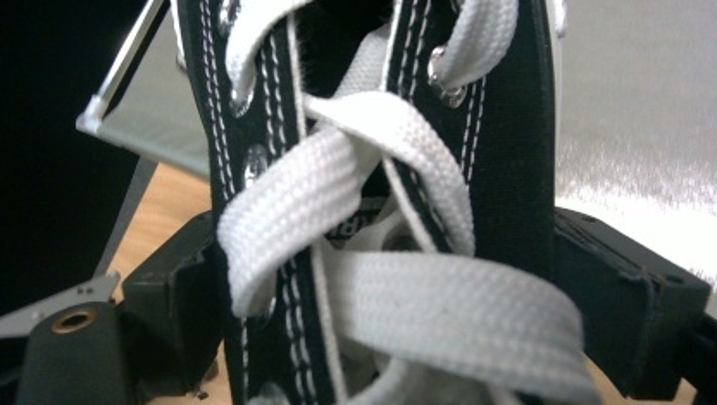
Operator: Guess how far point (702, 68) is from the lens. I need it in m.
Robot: Roughly 0.309 metres.
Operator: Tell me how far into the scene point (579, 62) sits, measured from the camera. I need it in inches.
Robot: Roughly 13.6 inches.
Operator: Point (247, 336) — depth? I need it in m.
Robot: Roughly 0.063 metres.
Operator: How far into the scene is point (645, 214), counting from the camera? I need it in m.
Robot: Roughly 0.296 metres.
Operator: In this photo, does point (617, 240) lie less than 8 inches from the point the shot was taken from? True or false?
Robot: True.
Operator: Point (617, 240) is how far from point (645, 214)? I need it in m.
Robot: Roughly 0.279 metres.
